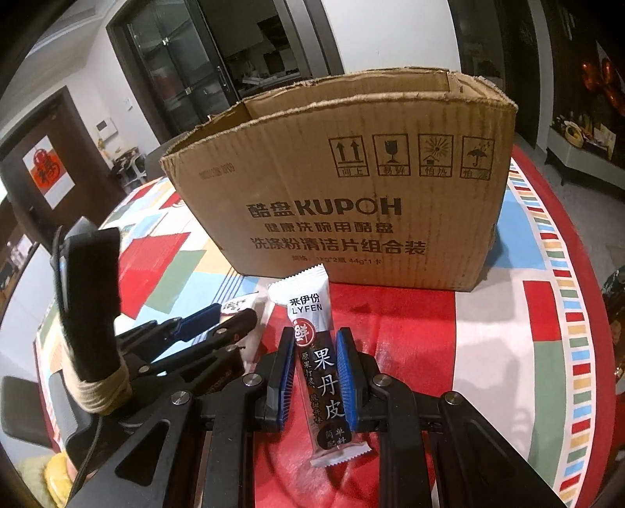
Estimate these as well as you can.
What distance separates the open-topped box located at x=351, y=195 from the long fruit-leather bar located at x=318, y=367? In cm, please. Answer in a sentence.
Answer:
From the open-topped box located at x=351, y=195 to the long fruit-leather bar located at x=318, y=367 it is 9.3 centimetres.
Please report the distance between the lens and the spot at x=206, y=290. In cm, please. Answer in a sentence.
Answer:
The estimated depth of the spot at x=206, y=290 from the camera is 26.3 centimetres.
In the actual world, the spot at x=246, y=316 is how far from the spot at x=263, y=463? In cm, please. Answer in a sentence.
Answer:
A string stretched from the spot at x=246, y=316 to the spot at x=263, y=463 would measure 12.0 centimetres.
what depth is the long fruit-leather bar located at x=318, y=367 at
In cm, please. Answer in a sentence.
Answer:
Seen from the camera, the long fruit-leather bar located at x=318, y=367 lies at a depth of 10.4 centimetres.
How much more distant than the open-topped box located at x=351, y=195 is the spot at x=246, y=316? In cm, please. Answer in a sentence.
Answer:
The difference in camera distance, the spot at x=246, y=316 minus the open-topped box located at x=351, y=195, is 5.8 centimetres.
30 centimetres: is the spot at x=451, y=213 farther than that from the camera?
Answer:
no
